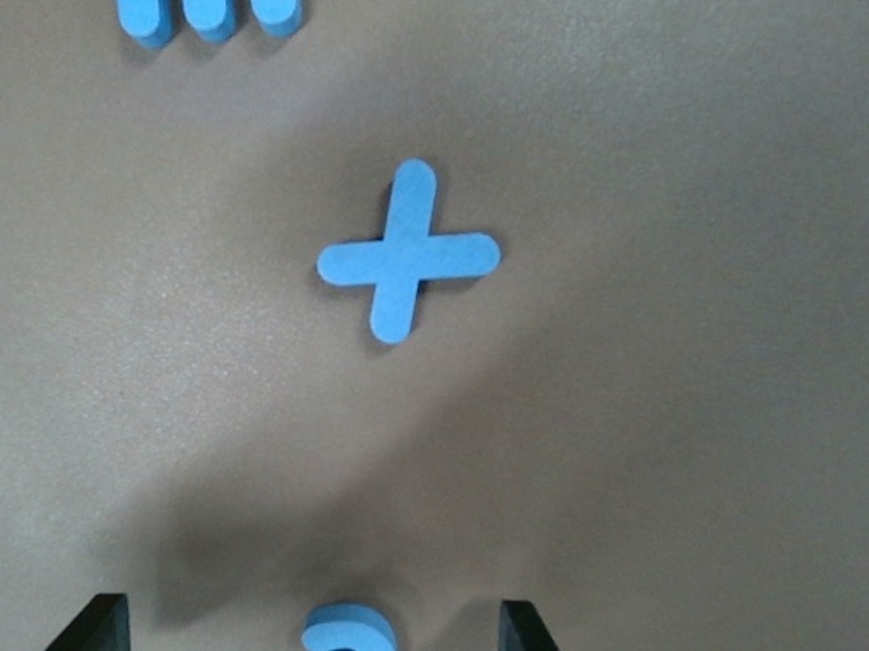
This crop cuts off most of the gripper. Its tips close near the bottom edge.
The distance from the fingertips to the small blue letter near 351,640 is 16 mm.
